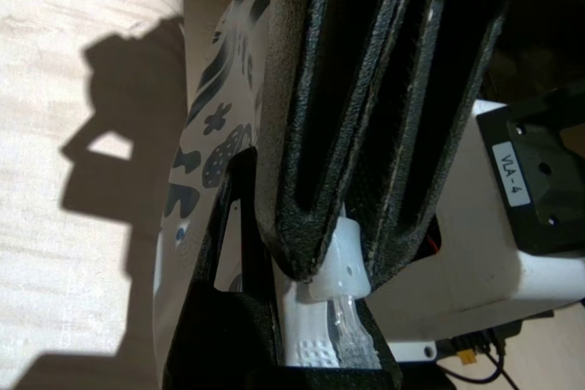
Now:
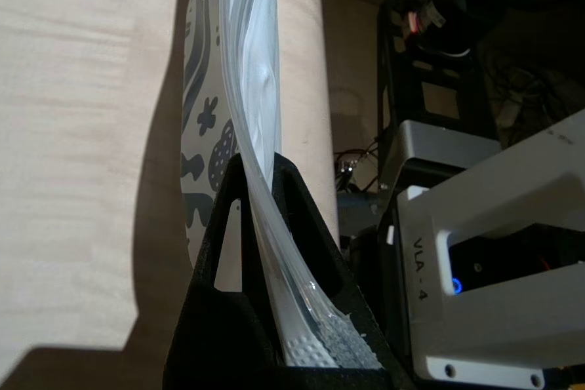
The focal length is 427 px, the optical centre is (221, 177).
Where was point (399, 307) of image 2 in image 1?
hidden
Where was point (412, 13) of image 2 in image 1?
hidden
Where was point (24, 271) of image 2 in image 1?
out of view
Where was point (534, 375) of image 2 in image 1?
[427, 347]
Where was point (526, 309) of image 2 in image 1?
[395, 298]
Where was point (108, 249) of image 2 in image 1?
out of view
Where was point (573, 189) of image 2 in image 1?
hidden
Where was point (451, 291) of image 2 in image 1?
hidden
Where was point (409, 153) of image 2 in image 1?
hidden
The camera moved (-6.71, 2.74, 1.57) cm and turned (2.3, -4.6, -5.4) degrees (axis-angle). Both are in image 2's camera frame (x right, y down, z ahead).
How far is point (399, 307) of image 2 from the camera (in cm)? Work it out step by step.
In image 1: hidden, so can't triangulate
Depth by eye ≈ 44.6 cm
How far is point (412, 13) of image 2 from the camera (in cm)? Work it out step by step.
In image 1: hidden, so can't triangulate
Depth by eye ≈ 56.0 cm
